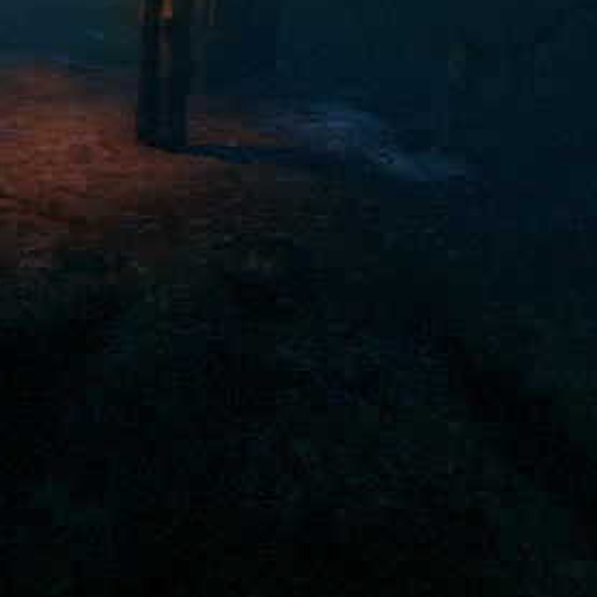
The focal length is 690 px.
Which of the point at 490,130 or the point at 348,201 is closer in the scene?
the point at 348,201

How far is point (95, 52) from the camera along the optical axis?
1160 centimetres

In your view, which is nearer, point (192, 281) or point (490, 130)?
point (192, 281)

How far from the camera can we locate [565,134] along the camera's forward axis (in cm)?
841

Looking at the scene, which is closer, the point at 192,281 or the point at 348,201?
the point at 192,281

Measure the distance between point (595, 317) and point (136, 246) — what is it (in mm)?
3516

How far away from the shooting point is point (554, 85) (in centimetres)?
840

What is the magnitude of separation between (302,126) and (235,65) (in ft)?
7.55

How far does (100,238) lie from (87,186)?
3.42 ft

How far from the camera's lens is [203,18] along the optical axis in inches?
378

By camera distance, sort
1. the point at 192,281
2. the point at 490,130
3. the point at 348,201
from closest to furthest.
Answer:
the point at 192,281
the point at 348,201
the point at 490,130

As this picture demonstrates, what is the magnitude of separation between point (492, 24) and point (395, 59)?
3.35 meters

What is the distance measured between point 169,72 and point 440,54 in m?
5.77

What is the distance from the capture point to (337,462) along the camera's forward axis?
3426mm

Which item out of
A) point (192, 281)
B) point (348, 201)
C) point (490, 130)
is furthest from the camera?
point (490, 130)

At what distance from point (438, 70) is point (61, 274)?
8.33 metres

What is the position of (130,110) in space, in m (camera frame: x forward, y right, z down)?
(8.56, -2.19, -2.44)

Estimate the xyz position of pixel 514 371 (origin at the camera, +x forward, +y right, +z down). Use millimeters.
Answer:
(4665, 1336, 449)

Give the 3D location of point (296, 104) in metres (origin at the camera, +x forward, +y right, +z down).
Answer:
(10.06, -0.08, -2.87)

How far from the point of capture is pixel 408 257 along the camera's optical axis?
5.98m

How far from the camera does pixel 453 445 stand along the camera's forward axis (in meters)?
3.73

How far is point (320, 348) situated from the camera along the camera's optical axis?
4285mm

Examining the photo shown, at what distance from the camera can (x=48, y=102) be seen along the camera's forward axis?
8.25 meters
